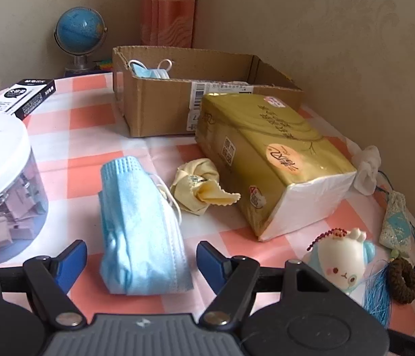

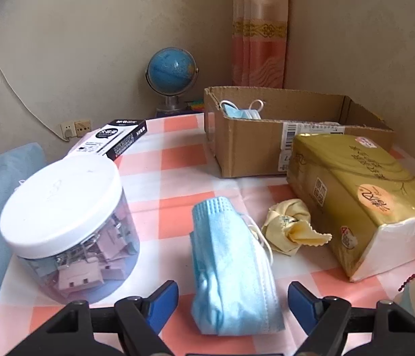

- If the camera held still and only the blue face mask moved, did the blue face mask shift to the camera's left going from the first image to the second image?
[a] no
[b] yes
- a
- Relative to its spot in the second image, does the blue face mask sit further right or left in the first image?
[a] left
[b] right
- a
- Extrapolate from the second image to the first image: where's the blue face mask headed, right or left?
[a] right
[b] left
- b
